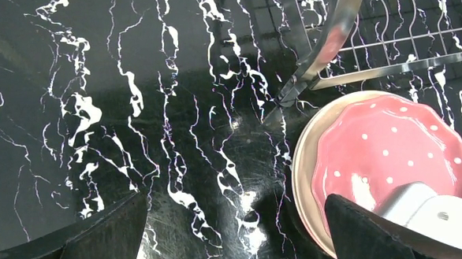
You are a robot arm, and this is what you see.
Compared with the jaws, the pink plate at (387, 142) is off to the right.
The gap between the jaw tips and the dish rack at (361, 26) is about 352 millimeters.
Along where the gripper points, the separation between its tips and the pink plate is 162 millimeters.
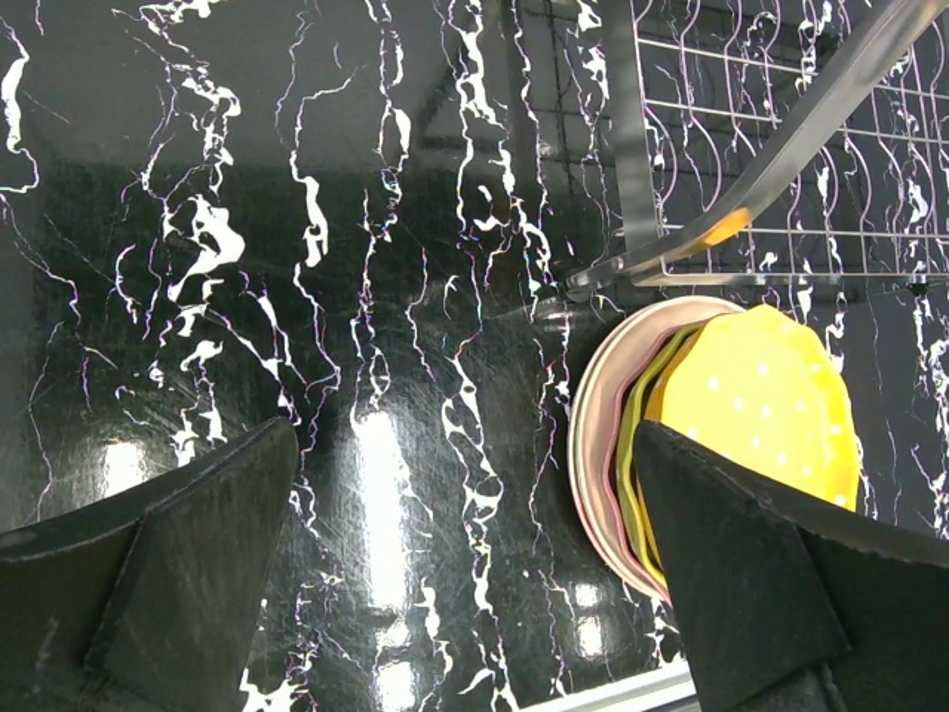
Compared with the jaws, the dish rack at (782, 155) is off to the right.
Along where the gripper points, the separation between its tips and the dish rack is 129 millimeters.
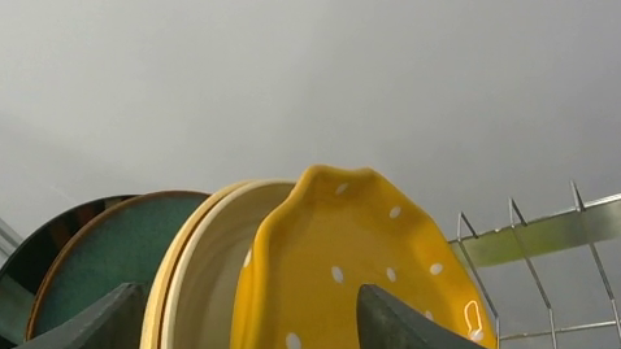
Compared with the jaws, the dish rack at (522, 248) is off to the right.
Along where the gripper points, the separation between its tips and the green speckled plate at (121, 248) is 76 millimeters.
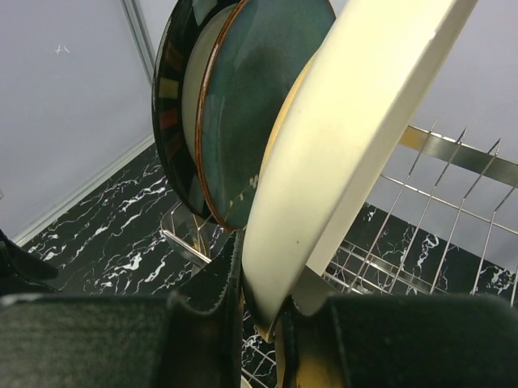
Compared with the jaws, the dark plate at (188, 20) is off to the left.
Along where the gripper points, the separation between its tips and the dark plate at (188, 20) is 135 millimeters.
